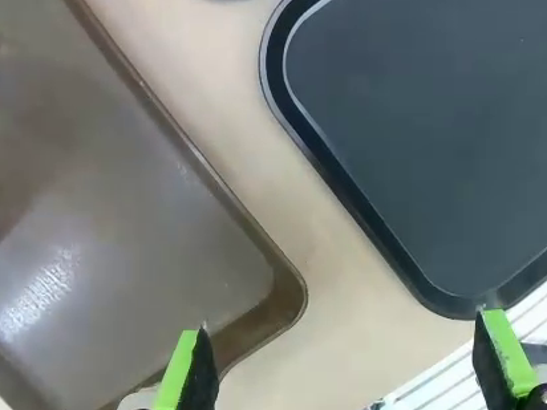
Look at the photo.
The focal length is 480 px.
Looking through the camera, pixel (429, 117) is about 0.298 m away.
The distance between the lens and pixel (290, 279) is 0.327 m.
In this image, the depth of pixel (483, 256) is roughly 0.321 m.
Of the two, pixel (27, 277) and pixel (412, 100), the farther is pixel (27, 277).
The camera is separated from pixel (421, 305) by 0.335 m.
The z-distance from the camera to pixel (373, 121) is 0.301 m.
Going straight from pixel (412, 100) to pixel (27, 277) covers 0.315 m.
